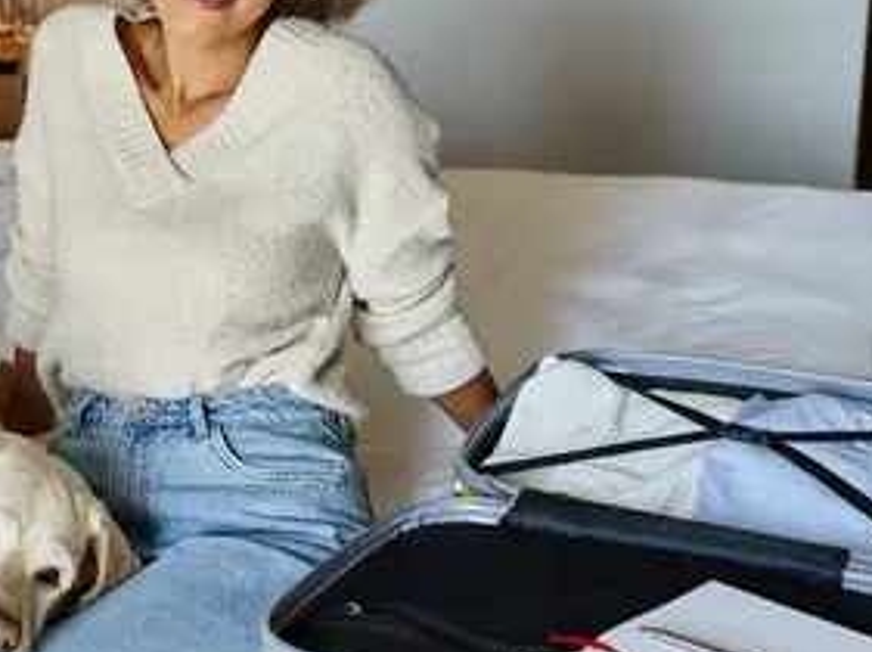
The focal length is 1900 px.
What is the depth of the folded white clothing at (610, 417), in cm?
175.1
